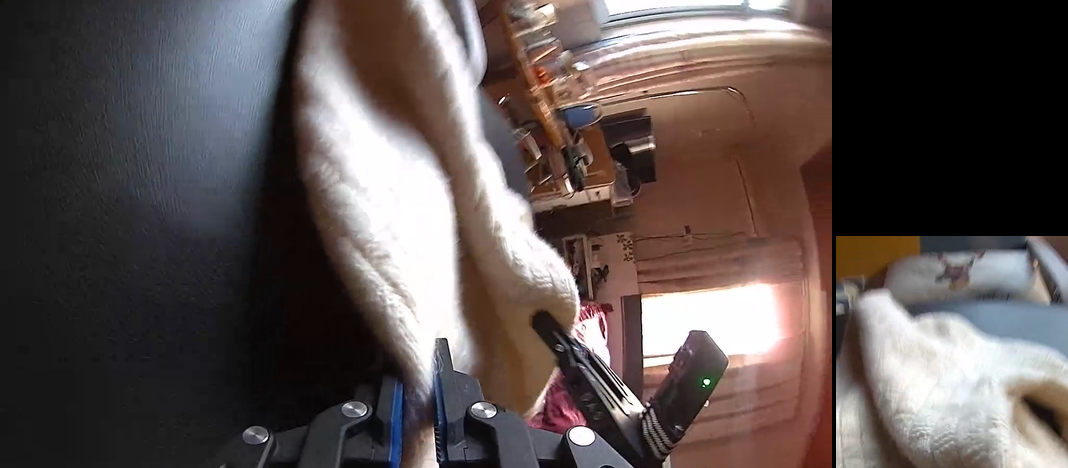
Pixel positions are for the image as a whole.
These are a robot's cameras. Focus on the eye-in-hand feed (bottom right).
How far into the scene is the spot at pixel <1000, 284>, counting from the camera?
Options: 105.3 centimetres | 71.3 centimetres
71.3 centimetres
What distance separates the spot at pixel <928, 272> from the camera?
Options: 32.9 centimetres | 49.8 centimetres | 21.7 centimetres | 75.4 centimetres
75.4 centimetres
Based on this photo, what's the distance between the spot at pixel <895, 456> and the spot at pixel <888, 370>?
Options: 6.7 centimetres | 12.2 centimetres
6.7 centimetres
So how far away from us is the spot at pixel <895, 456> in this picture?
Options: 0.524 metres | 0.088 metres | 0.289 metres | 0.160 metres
0.160 metres
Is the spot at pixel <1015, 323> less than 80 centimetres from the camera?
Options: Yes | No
Yes
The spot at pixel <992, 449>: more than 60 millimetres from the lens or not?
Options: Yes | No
Yes
